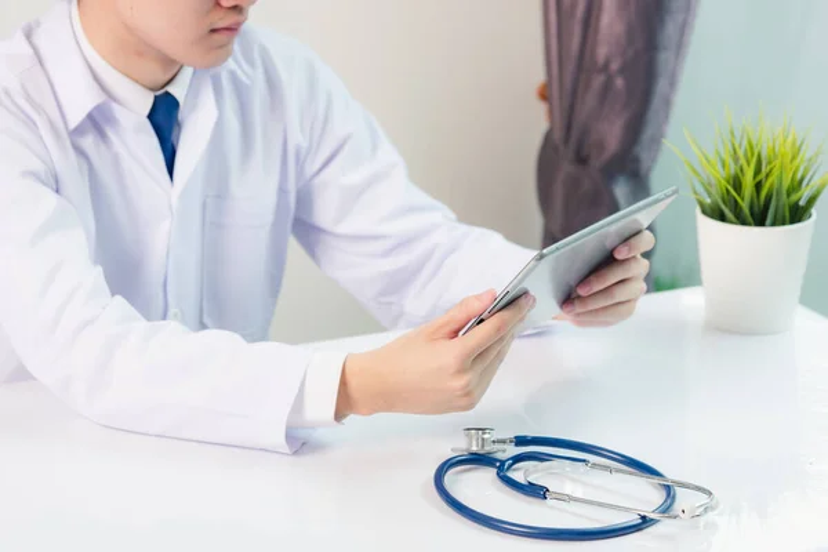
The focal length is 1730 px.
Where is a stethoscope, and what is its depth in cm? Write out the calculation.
Location: (562, 464)
Edge pixels: (438, 467), (714, 508)
Apparent span = √((714 - 438)² + (508 - 467)²) = 279 px
True span ≈ 25.0 cm
Distance = focal length × true span / apparent span = 1730 × 25.0 / 279 = 155.0 cm
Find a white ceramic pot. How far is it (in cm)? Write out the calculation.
Location: (752, 273)
Edge pixels: (738, 331), (763, 227)
Apparent span = √((763 - 738)² + (331 - 227)²) = 107 px
True span ≈ 11.3 cm
Distance = focal length × true span / apparent span = 1730 × 11.3 / 107 = 182.7 cm
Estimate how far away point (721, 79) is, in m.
2.423
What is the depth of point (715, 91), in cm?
243.9
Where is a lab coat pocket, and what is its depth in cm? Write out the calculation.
Location: (239, 265)
Edge pixels: (235, 198), (242, 336)
Apparent span = √((242 - 235)² + (336 - 198)²) = 138 px
True span ≈ 16.2 cm
Distance = focal length × true span / apparent span = 1730 × 16.2 / 138 = 203.1 cm
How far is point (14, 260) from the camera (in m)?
1.645
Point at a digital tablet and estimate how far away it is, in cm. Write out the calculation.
Location: (573, 262)
Edge pixels: (460, 334), (675, 188)
Apparent span = √((675 - 460)² + (334 - 188)²) = 260 px
True span ≈ 24.7 cm
Distance = focal length × true span / apparent span = 1730 × 24.7 / 260 = 164.3 cm
